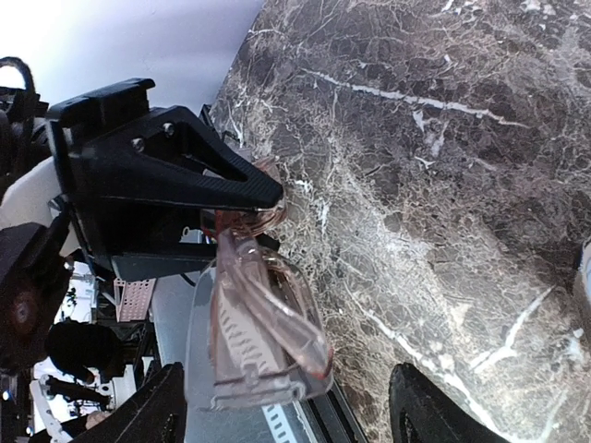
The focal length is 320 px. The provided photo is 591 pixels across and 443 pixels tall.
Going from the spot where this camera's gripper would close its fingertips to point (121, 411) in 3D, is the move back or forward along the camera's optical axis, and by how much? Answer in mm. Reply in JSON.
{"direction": "back", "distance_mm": 31}

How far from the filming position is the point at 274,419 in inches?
11.87

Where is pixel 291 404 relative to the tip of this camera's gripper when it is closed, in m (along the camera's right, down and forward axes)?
(0.004, 0.134, 0.193)

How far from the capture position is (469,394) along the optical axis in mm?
157

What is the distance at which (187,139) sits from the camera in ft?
0.476

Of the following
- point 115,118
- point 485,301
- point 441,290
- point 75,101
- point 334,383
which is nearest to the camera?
point 75,101

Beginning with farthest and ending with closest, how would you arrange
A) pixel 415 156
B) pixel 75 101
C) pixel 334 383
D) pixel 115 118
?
1. pixel 334 383
2. pixel 415 156
3. pixel 115 118
4. pixel 75 101

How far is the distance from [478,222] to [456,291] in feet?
0.151

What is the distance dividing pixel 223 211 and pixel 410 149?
6.43 inches

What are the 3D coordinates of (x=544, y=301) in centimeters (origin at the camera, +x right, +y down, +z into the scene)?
(14.4, 4.4, 13.3)

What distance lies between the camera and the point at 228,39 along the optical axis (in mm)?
565

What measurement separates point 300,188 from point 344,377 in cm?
19.0

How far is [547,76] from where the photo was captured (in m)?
0.138

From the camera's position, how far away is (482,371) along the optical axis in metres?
0.154

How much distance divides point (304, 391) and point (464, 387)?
0.502 feet

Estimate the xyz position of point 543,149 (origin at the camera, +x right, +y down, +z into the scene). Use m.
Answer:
(0.153, -0.043, 0.142)

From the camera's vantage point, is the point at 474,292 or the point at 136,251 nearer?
the point at 136,251

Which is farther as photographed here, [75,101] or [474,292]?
[474,292]

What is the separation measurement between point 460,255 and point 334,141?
0.165m

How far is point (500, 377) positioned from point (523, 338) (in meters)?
0.028

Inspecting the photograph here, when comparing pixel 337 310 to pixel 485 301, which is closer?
pixel 485 301

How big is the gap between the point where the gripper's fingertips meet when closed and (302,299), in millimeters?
29

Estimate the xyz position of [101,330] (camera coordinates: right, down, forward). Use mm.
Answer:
(-1519, 889, 2184)

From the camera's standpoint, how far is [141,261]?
0.135 metres

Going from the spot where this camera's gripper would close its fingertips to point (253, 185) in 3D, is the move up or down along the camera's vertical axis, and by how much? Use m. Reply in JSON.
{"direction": "up", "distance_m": 0.066}

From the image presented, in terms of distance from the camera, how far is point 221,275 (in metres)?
0.106

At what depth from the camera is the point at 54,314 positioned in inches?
3.91
